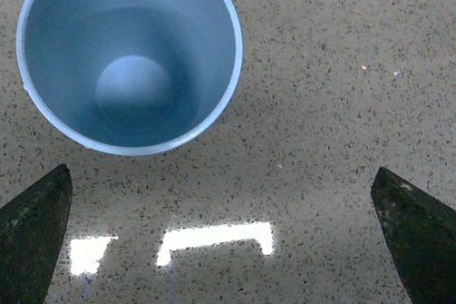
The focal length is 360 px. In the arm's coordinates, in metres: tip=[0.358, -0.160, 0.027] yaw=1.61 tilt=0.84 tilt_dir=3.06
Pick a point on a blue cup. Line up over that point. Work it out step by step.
Blue cup: at (130, 43)
Going straight down, the gripper lands at: (172, 204)
Offset right in the picture: about -0.029 m
Offset up in the picture: about 0.090 m
Picture right, in the arm's axes = (cos(yaw), sin(yaw)) = (cos(1.61), sin(1.61)) = (-0.039, 0.999)
Picture up, in the arm's axes = (-sin(yaw), cos(yaw)) = (-0.999, -0.039)
Move = offset right * picture right + offset up * picture up = -0.029 * (-0.039, 0.999) + 0.090 * (-0.999, -0.039) = (-0.089, -0.032) m
Goal = tip + move = (0.358, -0.160) + (-0.089, -0.032) = (0.269, -0.192) m
Length of the move = sqrt((-0.089)^2 + (-0.032)^2) = 0.095 m
Already lined up (within 0.02 m)? 0.095 >= 0.02, so no
